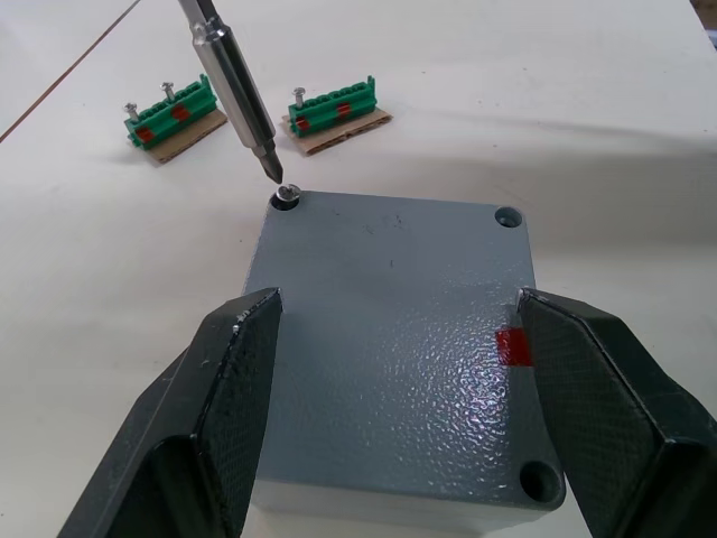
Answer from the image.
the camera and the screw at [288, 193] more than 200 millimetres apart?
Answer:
no
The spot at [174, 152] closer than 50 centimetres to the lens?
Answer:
yes
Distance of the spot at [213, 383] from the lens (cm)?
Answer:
roughly 6.0 centimetres
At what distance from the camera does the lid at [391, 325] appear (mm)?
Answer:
roughly 94 millimetres
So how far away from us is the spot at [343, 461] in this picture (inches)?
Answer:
roughly 3.4 inches
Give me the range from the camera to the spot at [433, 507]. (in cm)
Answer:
roughly 9.1 centimetres
